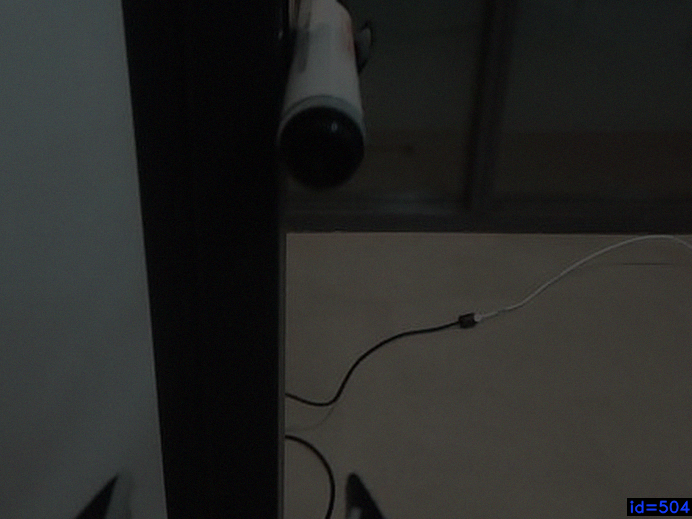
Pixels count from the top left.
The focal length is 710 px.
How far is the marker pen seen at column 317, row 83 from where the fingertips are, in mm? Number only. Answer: 69
